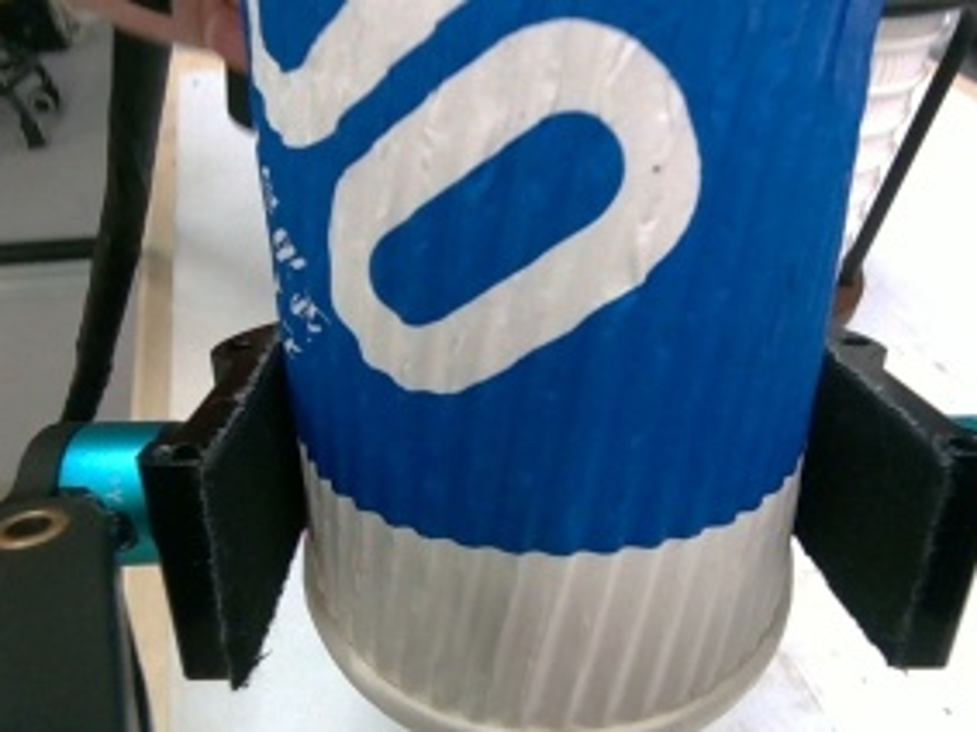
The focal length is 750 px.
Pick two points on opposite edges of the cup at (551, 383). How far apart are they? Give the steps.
Physical span ≈ 5.8 cm
Endpoints: (291, 383), (813, 383)
Span in pixels = 813 - 291 = 522 px
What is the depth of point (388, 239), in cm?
6.9
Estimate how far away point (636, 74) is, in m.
0.060
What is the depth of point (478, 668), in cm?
8.3
